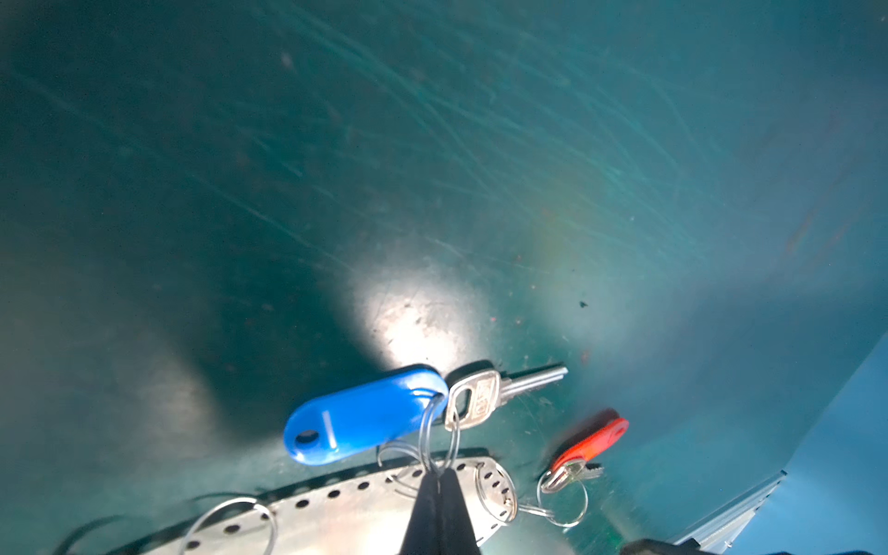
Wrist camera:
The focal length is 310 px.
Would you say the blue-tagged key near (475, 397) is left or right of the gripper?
right
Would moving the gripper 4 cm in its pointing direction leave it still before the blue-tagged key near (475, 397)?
no
